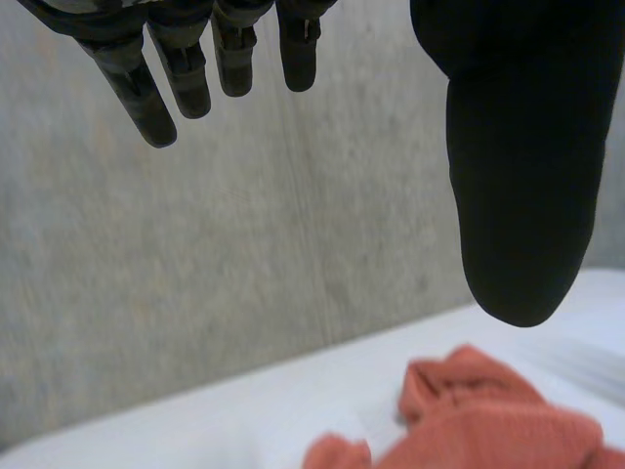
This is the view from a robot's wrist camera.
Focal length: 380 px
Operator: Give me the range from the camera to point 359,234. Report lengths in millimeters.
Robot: 733
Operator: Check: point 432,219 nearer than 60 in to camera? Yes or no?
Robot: yes
